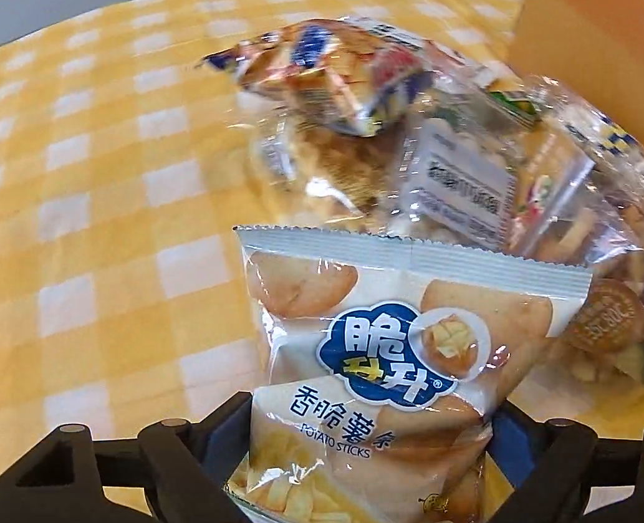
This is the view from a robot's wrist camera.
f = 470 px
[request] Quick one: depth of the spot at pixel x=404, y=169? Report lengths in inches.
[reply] about 7.1 inches
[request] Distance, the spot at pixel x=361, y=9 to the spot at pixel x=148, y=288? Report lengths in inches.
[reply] about 12.2 inches
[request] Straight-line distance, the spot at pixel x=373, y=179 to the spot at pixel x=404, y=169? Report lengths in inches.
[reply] about 0.9 inches
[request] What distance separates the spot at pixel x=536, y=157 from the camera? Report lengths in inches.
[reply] about 7.5 inches
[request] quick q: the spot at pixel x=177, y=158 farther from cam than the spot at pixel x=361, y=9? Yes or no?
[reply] no
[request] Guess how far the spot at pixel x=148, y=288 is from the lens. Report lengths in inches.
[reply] about 7.8 inches
